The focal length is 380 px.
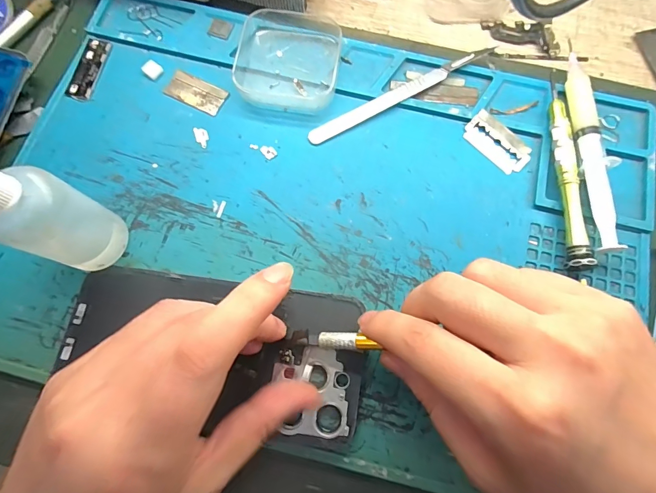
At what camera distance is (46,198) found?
172mm

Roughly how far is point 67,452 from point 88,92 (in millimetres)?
217

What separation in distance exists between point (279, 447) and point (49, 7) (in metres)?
0.321

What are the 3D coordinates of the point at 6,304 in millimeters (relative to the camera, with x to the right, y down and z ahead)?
(-174, 31, 223)

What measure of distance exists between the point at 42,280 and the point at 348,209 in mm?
175

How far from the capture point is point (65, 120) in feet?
0.813

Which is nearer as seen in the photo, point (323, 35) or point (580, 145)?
point (580, 145)

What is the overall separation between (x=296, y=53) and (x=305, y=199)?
0.102 metres

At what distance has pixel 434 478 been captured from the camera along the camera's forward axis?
0.184 metres

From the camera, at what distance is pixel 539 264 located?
8.31 inches

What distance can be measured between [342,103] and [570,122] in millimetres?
141

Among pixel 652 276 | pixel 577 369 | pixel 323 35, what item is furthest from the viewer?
pixel 323 35

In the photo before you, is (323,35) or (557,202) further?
(323,35)

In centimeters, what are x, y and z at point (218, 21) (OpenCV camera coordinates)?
(-7.4, -15.4, 26.0)

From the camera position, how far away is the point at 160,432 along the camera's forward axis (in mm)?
129

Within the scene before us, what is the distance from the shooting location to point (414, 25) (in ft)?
0.860

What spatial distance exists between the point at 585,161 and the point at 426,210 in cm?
9.7

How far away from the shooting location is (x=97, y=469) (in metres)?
0.129

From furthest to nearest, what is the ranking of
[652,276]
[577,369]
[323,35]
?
[323,35], [652,276], [577,369]

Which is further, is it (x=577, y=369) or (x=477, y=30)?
(x=477, y=30)

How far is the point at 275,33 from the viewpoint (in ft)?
0.826

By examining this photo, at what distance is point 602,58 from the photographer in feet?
0.808

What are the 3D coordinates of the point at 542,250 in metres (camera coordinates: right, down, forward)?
(0.125, 0.002, 0.212)
